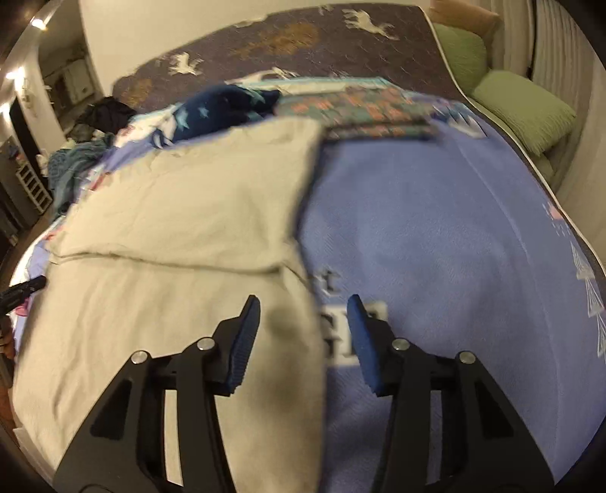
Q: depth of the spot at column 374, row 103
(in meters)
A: About 0.278 meters.
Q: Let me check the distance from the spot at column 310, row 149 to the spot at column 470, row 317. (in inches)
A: roughly 8.1 inches
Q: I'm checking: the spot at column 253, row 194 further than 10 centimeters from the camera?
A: yes
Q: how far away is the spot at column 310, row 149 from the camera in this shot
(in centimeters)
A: Maybe 22.6 centimeters.
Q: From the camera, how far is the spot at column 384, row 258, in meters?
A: That's 0.149 meters.
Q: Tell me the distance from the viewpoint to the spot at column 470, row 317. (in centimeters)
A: 11.0 centimeters from the camera.
